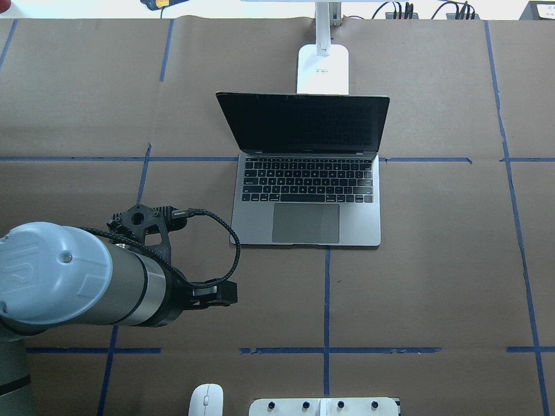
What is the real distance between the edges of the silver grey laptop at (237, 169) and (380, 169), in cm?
31.2
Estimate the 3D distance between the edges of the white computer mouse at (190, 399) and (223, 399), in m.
0.056
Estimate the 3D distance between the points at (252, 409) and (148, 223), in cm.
41.8
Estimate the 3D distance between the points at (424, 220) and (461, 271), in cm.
12.8
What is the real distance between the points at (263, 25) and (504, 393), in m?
0.984
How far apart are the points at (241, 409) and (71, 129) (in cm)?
72.3
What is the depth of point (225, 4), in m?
1.196
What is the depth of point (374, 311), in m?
0.784
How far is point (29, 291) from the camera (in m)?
0.290
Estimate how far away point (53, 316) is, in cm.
30.9
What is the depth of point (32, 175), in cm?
87.8
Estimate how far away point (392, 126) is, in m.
0.929
